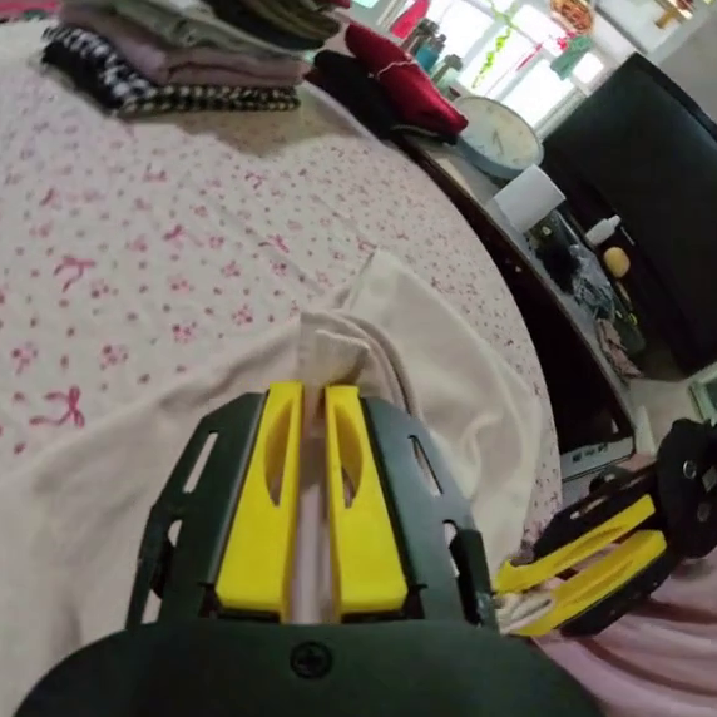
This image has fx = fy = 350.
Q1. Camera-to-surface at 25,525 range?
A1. 3.7 inches

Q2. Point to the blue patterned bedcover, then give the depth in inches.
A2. I can't see the blue patterned bedcover here.

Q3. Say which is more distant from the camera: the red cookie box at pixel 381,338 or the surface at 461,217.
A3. This photo doesn't show any red cookie box.

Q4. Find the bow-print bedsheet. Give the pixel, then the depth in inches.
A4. 84,255, 8.2 inches

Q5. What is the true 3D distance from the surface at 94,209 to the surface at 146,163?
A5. 3.8 inches

